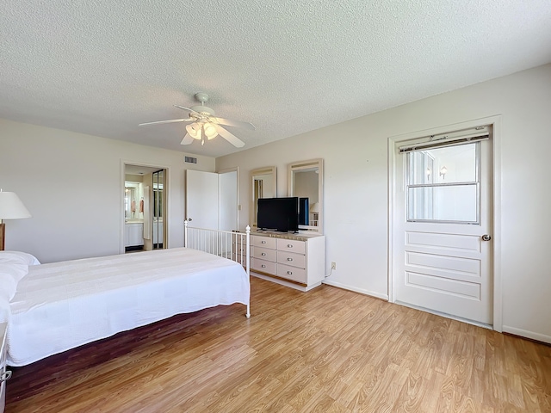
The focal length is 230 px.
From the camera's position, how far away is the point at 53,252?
360 cm

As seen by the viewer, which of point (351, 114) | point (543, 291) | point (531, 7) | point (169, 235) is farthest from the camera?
point (169, 235)

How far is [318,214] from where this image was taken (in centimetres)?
365

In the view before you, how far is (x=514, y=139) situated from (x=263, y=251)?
3.22m

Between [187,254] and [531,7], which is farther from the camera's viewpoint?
[187,254]

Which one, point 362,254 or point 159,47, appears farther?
point 362,254

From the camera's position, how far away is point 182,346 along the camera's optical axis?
6.65 ft

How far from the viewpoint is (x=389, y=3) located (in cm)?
140

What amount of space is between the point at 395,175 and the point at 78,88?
3.62 metres

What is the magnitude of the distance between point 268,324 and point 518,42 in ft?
10.3

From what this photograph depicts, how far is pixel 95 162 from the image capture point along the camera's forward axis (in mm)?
3975

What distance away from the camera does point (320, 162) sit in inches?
141

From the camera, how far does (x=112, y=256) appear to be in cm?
276

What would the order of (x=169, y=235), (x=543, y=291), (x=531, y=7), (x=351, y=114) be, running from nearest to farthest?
(x=531, y=7), (x=543, y=291), (x=351, y=114), (x=169, y=235)

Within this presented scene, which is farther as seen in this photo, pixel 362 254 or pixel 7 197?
pixel 362 254

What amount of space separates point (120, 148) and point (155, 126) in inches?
50.7

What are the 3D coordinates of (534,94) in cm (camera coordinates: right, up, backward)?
(229, 100, -208)

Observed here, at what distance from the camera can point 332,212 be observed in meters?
3.48

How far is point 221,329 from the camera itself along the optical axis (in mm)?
2285

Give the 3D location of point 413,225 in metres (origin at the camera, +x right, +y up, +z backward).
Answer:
(1.66, -0.23, -2.80)

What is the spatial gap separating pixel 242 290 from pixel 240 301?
11cm

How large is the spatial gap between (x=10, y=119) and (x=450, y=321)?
603cm

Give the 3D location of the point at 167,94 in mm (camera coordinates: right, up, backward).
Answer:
(-1142, 1188, -2475)
